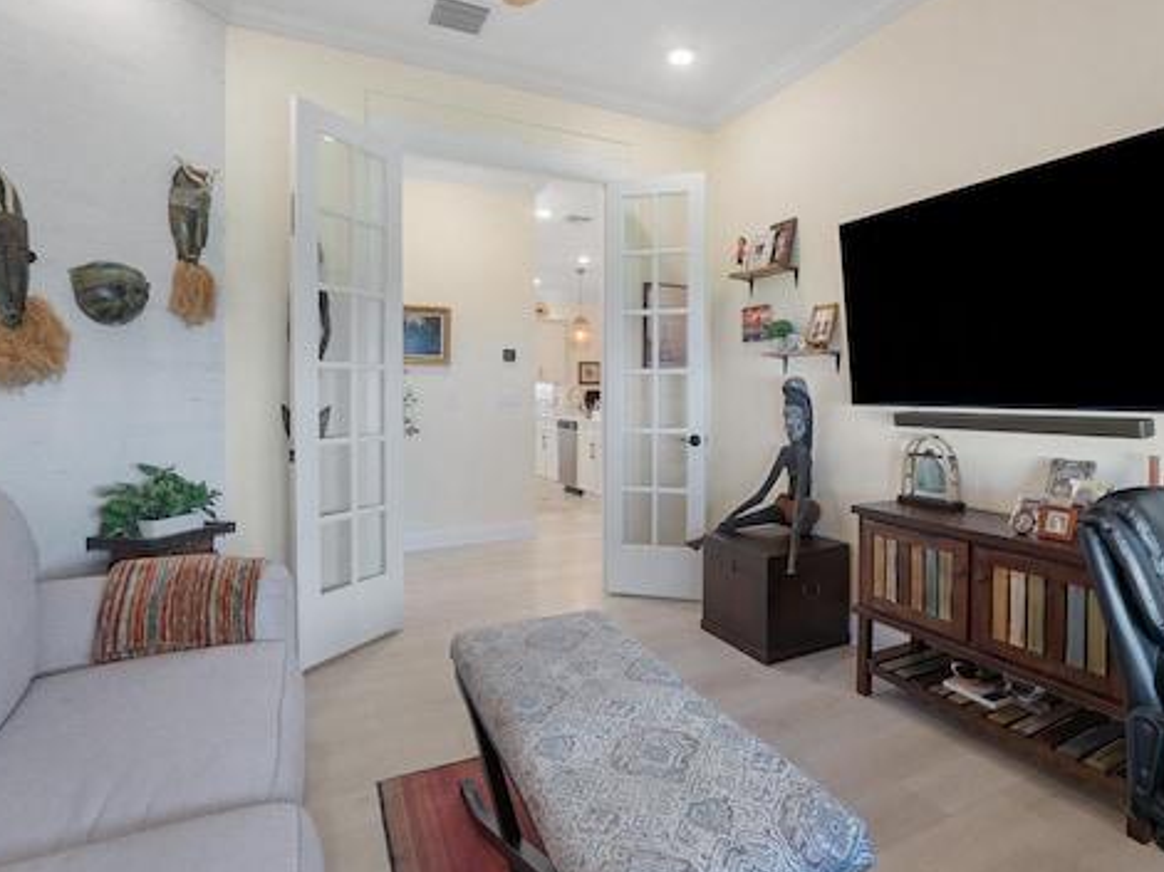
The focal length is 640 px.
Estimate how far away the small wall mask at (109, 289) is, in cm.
235.9
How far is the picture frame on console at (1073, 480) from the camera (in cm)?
215.0
